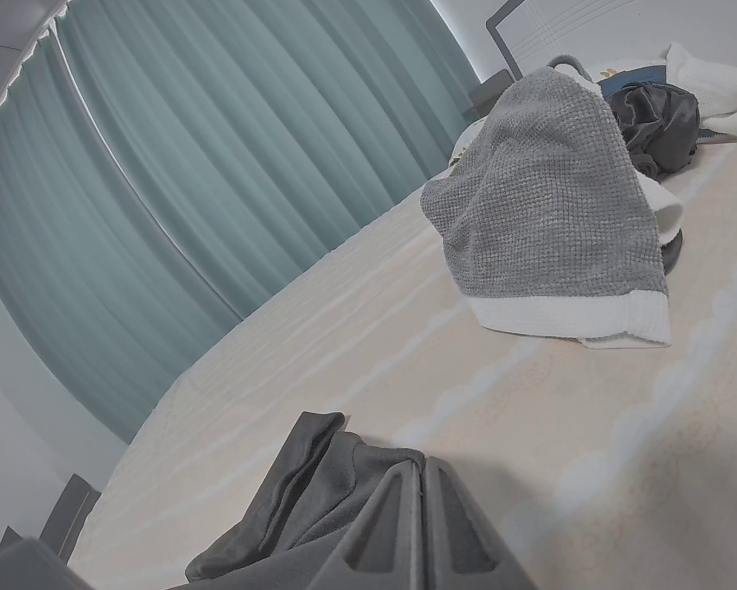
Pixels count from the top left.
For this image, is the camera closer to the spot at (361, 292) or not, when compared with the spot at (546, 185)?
no

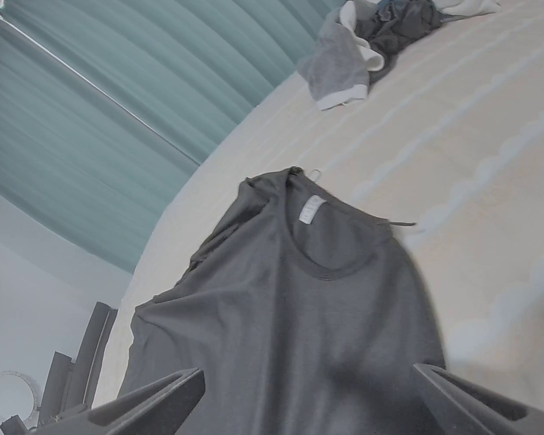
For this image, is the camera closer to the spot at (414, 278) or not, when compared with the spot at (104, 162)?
yes

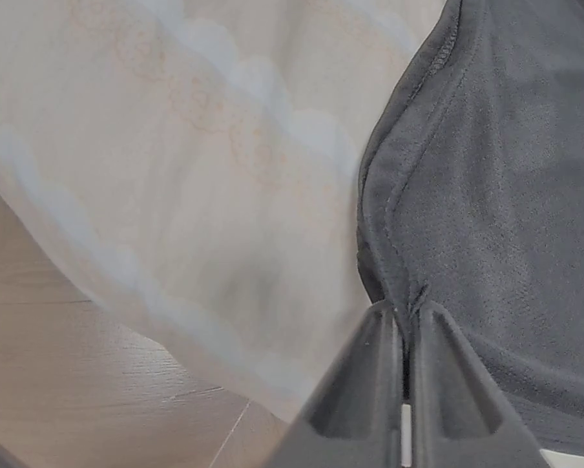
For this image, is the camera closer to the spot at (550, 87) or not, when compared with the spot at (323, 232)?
no

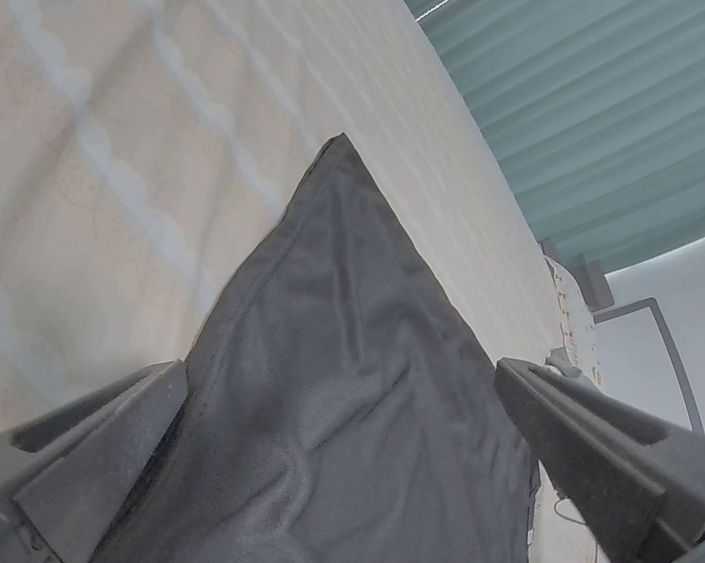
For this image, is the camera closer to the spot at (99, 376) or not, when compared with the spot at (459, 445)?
yes

